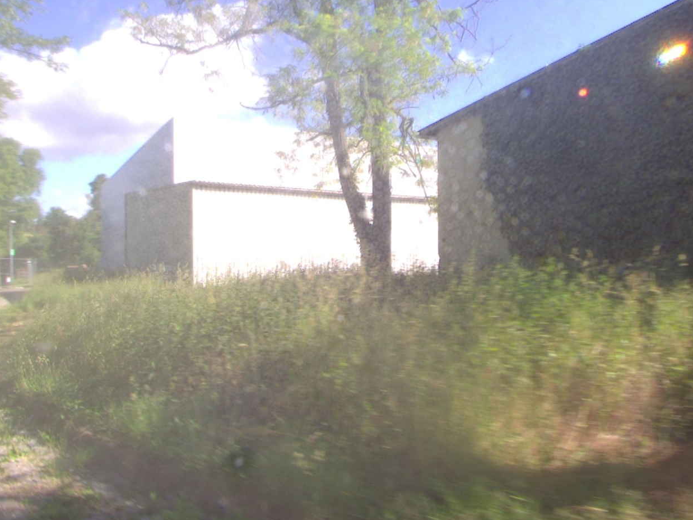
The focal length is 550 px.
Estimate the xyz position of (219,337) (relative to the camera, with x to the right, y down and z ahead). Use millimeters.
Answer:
(-1207, 710, 5168)

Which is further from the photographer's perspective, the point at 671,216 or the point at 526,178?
the point at 526,178

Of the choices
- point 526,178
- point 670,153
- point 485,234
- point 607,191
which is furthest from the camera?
point 485,234

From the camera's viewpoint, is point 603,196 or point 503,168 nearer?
point 603,196

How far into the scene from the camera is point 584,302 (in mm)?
4780

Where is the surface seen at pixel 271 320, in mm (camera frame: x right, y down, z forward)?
(-811, 623, 5870)

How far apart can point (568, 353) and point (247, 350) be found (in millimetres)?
2755

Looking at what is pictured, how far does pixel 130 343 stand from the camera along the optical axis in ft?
19.6

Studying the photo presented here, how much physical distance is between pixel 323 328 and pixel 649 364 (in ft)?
8.28

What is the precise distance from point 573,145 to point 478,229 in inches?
112

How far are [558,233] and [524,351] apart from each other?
740cm

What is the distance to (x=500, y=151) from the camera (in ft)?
39.2

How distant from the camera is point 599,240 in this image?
994cm

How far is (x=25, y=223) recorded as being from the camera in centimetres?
7558

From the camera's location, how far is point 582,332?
178 inches

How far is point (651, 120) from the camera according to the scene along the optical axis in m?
9.16

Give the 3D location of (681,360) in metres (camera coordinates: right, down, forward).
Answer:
(2.71, 0.78, 4.59)

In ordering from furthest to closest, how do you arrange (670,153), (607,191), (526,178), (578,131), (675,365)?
(526,178) → (578,131) → (607,191) → (670,153) → (675,365)

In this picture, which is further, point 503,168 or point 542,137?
point 503,168

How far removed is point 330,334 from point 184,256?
18486mm

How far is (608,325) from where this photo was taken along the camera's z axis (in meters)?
5.09

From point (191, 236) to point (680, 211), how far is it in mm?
16352

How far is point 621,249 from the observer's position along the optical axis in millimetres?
9574
